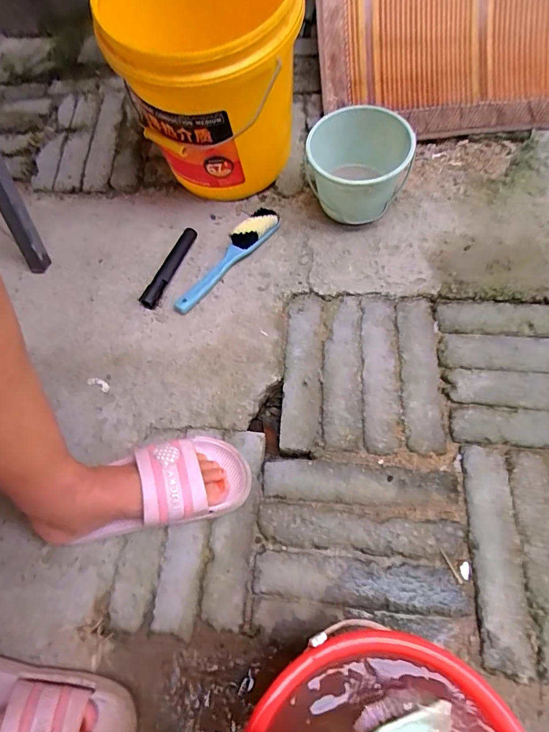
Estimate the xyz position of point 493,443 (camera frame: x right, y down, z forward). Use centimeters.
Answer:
(27.7, 9.8, 52.4)

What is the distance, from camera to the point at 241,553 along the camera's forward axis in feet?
1.574

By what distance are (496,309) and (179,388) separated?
47.0 centimetres

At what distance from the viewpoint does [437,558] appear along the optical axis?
467 millimetres

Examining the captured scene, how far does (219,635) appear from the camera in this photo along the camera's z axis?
17.62 inches

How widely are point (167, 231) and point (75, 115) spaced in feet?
1.283

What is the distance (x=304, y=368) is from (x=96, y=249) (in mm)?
414

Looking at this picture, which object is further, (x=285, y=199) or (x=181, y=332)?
(x=285, y=199)

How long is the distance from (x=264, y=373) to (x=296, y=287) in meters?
0.155

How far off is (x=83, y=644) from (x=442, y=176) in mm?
855

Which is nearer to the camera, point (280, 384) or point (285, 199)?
point (280, 384)

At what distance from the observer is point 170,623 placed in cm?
45.3

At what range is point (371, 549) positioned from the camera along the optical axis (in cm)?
47.5

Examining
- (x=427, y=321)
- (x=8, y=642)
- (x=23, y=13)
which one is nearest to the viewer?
(x=8, y=642)

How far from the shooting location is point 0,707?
1.296ft

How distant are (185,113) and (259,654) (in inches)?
26.45

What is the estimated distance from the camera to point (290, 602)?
455 mm

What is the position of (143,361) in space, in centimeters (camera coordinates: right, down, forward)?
(-18.7, -0.6, 58.8)

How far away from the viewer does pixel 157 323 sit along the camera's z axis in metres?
0.621

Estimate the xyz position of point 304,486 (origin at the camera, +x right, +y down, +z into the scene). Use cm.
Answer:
(3.7, 14.8, 50.6)

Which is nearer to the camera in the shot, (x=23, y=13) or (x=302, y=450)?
(x=302, y=450)

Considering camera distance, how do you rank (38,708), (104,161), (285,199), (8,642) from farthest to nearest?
(104,161) → (285,199) → (8,642) → (38,708)

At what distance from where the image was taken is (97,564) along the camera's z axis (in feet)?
1.576
